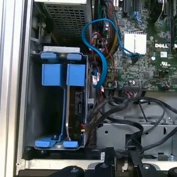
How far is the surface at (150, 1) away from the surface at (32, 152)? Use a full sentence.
In the real scene, the surface at (150, 1) and the surface at (32, 152) are separated by 355 mm, point to point.
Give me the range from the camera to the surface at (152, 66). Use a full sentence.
In this image, the depth of the surface at (152, 66) is roughly 355 mm.
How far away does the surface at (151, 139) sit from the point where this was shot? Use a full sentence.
In camera coordinates, the surface at (151, 139) has a depth of 262 mm.
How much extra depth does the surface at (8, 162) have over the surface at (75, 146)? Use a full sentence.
The depth gap between the surface at (75, 146) and the farther surface at (8, 162) is 152 mm.
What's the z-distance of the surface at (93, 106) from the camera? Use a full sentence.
The surface at (93, 106) sits 275 mm from the camera.
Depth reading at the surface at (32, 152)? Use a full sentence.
The surface at (32, 152) has a depth from the camera of 208 mm.
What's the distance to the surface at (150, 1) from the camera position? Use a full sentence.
The picture puts the surface at (150, 1) at a depth of 372 mm.
